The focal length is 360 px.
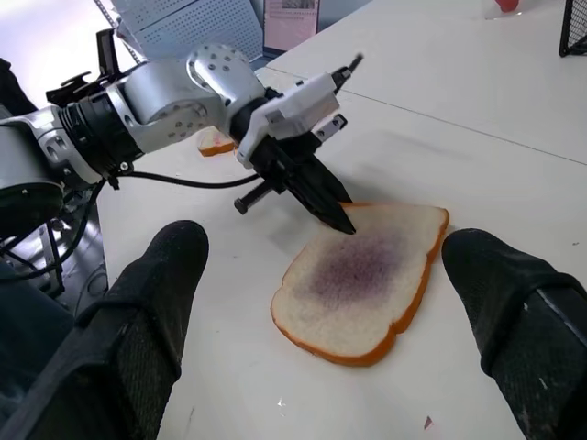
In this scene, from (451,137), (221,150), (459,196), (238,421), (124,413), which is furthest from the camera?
(221,150)

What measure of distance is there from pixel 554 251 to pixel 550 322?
221 mm

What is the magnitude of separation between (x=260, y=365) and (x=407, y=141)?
0.269m

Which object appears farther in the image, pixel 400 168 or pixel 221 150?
pixel 221 150

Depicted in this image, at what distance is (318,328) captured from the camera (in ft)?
0.847

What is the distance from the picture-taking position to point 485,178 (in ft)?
1.012

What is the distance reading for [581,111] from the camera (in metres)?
0.323

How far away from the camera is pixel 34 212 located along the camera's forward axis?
288mm

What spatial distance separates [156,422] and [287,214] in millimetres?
301

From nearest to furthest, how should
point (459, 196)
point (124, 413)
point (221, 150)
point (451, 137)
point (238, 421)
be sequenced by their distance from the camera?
1. point (124, 413)
2. point (238, 421)
3. point (459, 196)
4. point (451, 137)
5. point (221, 150)

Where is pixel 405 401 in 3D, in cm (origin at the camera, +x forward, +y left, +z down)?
(20.9, -6.8, 10.4)

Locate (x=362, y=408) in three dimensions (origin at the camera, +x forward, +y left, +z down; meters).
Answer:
(0.215, -0.044, 0.112)

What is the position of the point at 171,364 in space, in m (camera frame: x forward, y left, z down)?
(0.076, 0.025, 0.030)

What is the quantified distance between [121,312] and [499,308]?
0.074 m

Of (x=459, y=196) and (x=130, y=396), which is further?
(x=459, y=196)

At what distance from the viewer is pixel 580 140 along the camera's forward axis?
301 millimetres

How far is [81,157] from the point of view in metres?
0.289

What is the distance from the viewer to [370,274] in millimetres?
268

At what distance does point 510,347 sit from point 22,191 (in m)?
0.318

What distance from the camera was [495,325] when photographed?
7.6 centimetres

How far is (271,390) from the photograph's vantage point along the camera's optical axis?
0.243 m

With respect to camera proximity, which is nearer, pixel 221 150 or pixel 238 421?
pixel 238 421

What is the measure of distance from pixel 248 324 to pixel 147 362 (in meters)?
0.230
